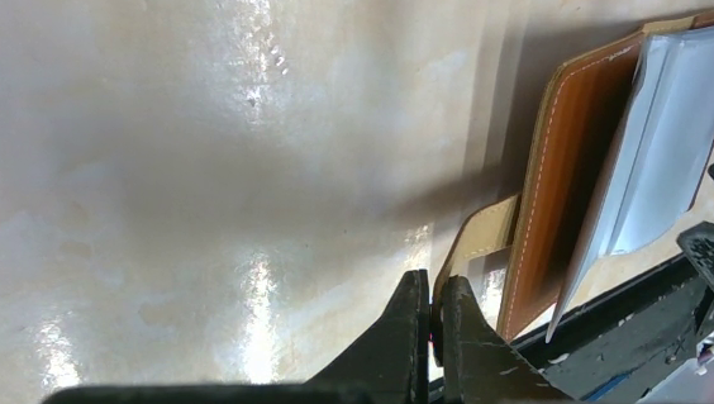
Question: Can you tell me which is farther away, pixel x=594, y=318 or pixel x=13, y=42? Format: JSON
Answer: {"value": "pixel x=594, y=318"}

Question: distance from camera to pixel x=412, y=175? (in cm) Format: JSON
Answer: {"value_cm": 15.3}

Question: how about pixel x=451, y=288, is it farther than 27 cm from the camera
Format: JSON
Answer: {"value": false}

Question: What's the depth to pixel x=422, y=31? (in cm) Format: JSON
Answer: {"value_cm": 13.2}

Question: From this vantage point, how far off is pixel x=613, y=85? (in cm) Format: JSON
Answer: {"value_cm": 16.4}

Question: Depth of pixel x=167, y=24 from the viewer? (in cm) Format: JSON
Answer: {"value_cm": 10.2}

Question: Tell me how far it is between pixel x=167, y=24 and pixel x=422, y=31. (in cm) Format: JSON
Answer: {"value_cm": 5.8}

